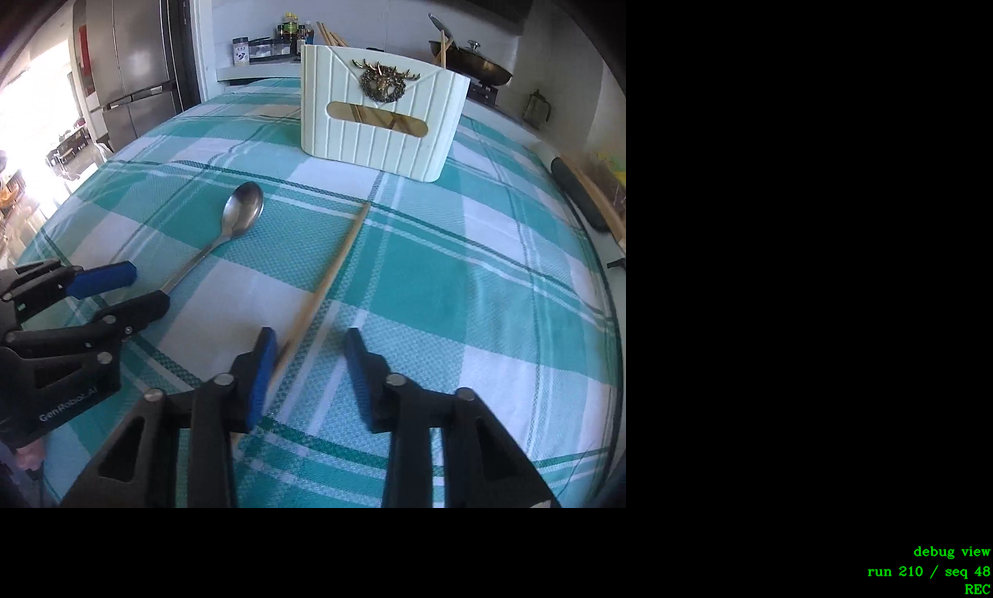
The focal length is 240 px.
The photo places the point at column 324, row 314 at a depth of 13.3 centimetres.
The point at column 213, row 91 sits 60.7 centimetres from the camera.
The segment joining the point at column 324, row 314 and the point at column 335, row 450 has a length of 7.5 centimetres.
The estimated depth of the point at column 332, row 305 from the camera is 13.6 centimetres.
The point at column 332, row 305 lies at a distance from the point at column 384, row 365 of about 5.4 centimetres.
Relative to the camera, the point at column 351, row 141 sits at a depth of 20.9 centimetres.
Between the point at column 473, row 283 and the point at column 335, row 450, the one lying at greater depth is the point at column 473, row 283.
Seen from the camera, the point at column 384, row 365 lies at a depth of 8.8 centimetres.
